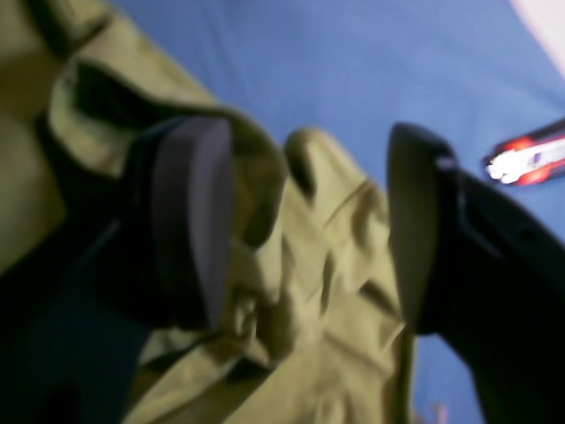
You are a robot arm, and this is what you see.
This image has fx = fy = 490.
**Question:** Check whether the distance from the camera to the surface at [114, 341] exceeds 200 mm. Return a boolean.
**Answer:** False

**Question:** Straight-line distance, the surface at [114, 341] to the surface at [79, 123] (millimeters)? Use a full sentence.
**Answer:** The straight-line distance between the surface at [114, 341] and the surface at [79, 123] is 157 mm.

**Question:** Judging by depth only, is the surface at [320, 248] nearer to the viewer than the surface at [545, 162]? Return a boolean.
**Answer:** True

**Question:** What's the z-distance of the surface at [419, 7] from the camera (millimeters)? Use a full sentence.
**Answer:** The surface at [419, 7] sits 308 mm from the camera.

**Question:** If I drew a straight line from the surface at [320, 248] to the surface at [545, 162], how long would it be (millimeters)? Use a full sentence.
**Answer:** distance from the surface at [320, 248] to the surface at [545, 162] is roughly 177 mm

